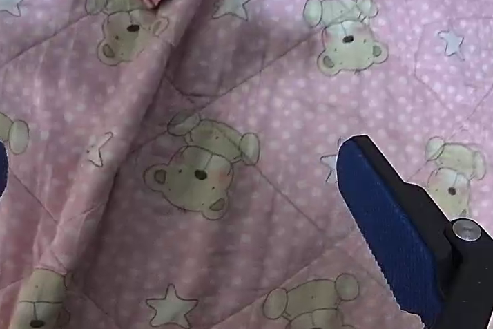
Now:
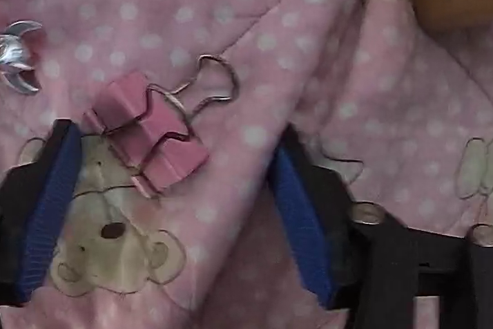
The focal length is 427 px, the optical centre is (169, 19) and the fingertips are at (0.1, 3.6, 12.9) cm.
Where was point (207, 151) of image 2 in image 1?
out of view
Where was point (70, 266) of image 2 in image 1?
[110, 46]
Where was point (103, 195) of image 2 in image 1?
[129, 13]
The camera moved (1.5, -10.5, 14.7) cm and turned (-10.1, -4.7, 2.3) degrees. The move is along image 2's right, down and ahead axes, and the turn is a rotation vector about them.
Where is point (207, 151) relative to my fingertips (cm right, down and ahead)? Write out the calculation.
Match in image 1: out of view, so can't triangulate
Depth ≈ 11.5 cm
Right of the camera ≈ 1.1 cm
Down from the camera ≈ 3.7 cm
Offset = (right, down, depth) - fingertips = (1.1, 3.7, 11.5) - (0.1, 3.6, 12.9) = (1.0, 0.1, -1.4) cm
Between the fingers? yes
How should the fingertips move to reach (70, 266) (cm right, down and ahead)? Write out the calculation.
Match in image 1: (110, 46)
Lens distortion: too large to triangulate
Depth ≈ 11.4 cm
Right of the camera ≈ -3.1 cm
Down from the camera ≈ 7.7 cm
Offset = (right, down, depth) - fingertips = (-3.1, 7.7, 11.4) - (0.1, 3.6, 12.9) = (-3.2, 4.1, -1.5) cm
Between the fingers? no
